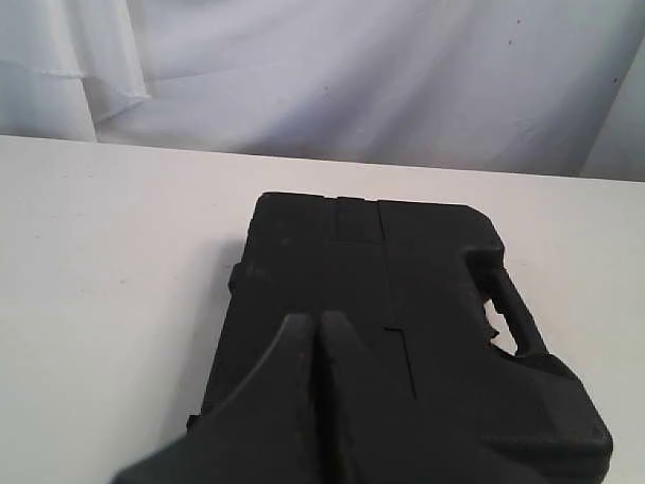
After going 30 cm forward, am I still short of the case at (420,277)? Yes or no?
no
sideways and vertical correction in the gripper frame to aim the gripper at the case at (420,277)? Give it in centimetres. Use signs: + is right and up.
[7.1, -8.0]
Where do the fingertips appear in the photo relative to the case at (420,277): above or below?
below
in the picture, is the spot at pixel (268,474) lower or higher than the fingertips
lower
